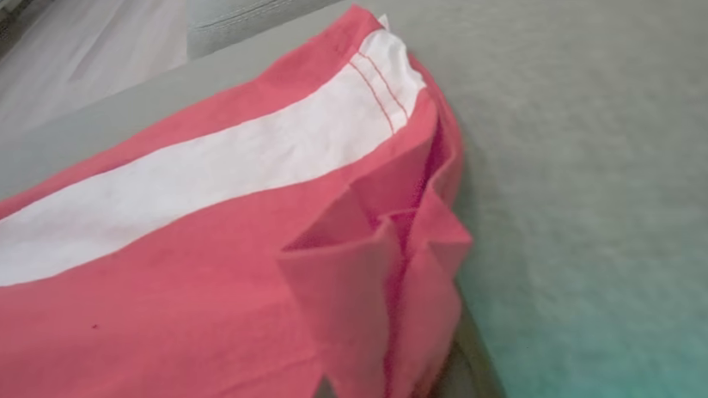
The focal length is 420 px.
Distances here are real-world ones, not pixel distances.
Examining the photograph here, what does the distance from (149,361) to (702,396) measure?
11.7cm

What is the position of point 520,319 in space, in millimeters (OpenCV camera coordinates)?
(35, 26, 85)

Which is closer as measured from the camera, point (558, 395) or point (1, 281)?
point (558, 395)

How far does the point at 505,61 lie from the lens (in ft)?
0.46

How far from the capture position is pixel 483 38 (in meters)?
0.15

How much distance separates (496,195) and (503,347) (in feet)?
0.13

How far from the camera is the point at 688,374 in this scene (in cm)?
6.7

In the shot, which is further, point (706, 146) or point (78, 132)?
point (78, 132)

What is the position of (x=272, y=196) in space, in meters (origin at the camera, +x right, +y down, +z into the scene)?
(-0.024, -0.001, 0.130)

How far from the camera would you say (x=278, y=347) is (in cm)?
9.3

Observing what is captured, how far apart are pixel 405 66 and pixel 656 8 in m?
0.08

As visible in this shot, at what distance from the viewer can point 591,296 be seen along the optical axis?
0.270ft

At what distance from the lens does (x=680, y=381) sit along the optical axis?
2.65 inches

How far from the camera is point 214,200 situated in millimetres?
140

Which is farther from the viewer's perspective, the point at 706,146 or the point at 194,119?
the point at 194,119

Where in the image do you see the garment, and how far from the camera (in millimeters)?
(115, 288), 132 millimeters

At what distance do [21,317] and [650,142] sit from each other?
0.19 metres

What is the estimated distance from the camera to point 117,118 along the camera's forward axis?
10.21 inches
